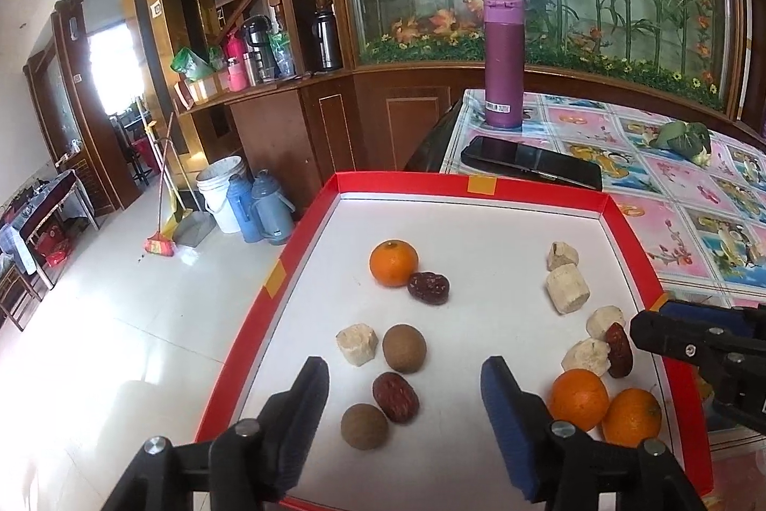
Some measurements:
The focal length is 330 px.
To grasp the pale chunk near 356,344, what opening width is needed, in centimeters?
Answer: 2.1 cm or so.
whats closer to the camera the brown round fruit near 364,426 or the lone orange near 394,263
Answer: The brown round fruit.
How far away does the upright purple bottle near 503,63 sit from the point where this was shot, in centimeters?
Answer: It's about 39.5 cm away.
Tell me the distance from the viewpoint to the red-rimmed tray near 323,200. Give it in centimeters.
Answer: 26.8 cm or so.
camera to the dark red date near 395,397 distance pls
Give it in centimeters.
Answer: 14.9 cm from the camera.
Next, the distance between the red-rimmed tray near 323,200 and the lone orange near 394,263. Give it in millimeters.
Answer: approx 105 mm
